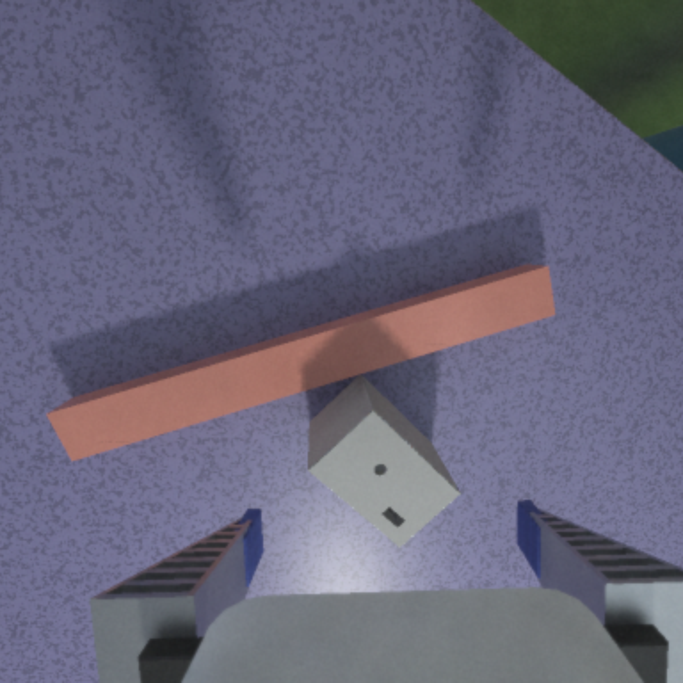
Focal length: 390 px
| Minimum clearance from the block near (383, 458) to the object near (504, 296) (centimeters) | 0.8cm |
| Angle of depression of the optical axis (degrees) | 76 degrees |
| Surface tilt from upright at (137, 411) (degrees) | 90 degrees |
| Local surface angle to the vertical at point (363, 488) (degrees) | 90 degrees |
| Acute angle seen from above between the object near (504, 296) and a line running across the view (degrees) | 16 degrees |
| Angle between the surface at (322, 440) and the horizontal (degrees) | 90 degrees |
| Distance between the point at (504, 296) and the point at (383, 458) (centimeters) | 10.3cm |
